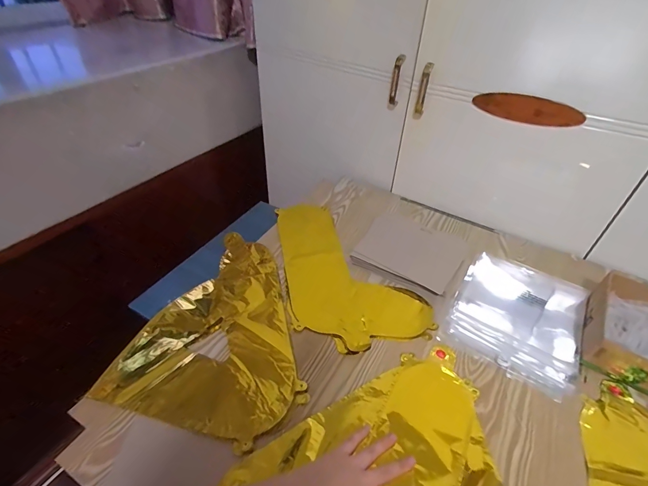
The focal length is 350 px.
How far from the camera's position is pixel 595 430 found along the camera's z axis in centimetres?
49.8

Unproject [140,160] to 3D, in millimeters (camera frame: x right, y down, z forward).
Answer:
(-509, -231, 970)

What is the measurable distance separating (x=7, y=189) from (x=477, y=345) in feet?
3.172

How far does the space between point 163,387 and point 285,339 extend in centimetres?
19.1

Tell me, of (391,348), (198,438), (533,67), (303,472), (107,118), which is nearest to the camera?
(303,472)

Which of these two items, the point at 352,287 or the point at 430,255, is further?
the point at 430,255

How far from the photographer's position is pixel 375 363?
55.7 centimetres

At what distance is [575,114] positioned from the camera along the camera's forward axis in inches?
25.09

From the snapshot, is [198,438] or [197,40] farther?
[197,40]

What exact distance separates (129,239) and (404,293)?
765mm

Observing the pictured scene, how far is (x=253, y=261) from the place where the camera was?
702 mm

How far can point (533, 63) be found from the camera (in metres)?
0.656

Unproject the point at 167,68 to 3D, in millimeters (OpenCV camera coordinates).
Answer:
(-392, -435, 872)

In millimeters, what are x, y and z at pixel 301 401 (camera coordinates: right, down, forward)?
(-33, 231, 508)

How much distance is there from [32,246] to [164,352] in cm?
49.0

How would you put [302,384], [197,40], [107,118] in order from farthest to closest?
1. [197,40]
2. [107,118]
3. [302,384]

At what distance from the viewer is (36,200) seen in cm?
80.2

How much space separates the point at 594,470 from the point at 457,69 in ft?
2.292

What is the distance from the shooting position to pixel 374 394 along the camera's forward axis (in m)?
0.522

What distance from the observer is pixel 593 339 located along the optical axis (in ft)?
1.875

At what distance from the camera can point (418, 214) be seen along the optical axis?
0.861m

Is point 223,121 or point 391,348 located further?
point 223,121

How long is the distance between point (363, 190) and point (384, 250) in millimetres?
238
